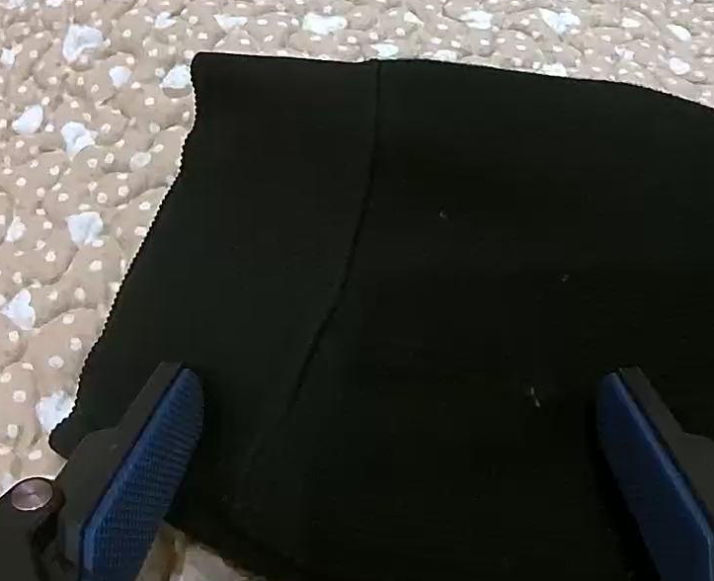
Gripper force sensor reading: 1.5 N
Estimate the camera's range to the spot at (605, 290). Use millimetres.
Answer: The camera is 134 millimetres from the spot at (605, 290).
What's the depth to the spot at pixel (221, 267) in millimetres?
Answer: That's 146 millimetres.
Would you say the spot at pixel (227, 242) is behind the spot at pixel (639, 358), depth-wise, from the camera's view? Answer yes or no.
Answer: yes
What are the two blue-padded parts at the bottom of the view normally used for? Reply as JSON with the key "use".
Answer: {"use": "gripping and holding objects"}
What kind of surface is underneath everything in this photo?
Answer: A beige quilted fabric with white hearts and dots
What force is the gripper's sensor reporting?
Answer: The gripper's force sensor is reporting 1.5 N.
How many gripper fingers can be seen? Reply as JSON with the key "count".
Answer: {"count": 2}
